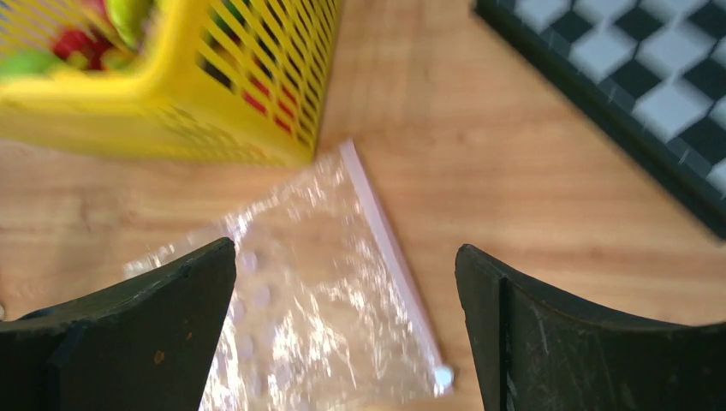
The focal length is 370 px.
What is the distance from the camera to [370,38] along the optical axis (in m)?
0.427

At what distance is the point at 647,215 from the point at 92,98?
0.409 meters

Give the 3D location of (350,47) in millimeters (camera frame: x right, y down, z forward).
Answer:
(-10, -184, 433)

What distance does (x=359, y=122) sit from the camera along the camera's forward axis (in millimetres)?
409

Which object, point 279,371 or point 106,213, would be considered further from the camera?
point 106,213

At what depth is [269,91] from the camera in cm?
30.0

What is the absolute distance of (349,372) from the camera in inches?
13.98

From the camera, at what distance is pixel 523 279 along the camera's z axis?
99mm

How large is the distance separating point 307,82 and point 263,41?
0.084 m

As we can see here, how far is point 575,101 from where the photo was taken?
336mm

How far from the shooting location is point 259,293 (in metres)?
0.402

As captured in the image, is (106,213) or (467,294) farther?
(106,213)

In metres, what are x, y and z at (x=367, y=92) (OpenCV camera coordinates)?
(0.009, -0.124, 0.413)

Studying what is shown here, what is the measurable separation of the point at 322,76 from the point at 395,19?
11.2cm

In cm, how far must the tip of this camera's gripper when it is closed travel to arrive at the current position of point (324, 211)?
25.2

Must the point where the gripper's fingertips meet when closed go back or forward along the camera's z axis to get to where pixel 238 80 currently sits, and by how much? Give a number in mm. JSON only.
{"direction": "forward", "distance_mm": 104}

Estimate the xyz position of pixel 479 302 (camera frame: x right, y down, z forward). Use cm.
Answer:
(3.9, 3.2, 11.9)

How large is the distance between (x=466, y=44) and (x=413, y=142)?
12.1 cm

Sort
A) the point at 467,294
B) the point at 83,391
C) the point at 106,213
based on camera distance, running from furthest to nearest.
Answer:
the point at 106,213 → the point at 467,294 → the point at 83,391

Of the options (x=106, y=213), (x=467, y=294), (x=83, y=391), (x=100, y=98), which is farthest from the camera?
(x=106, y=213)

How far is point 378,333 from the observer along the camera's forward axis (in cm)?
35.5

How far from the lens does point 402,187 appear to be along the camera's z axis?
378 millimetres

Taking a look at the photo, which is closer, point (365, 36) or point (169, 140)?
point (169, 140)

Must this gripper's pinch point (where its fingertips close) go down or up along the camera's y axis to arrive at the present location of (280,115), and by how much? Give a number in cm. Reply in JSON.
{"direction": "up", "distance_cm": 9.5}

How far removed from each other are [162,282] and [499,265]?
0.321ft

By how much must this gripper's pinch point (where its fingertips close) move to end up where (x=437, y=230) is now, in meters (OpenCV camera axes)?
(0.082, 0.008, 0.208)

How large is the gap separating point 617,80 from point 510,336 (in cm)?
30.4
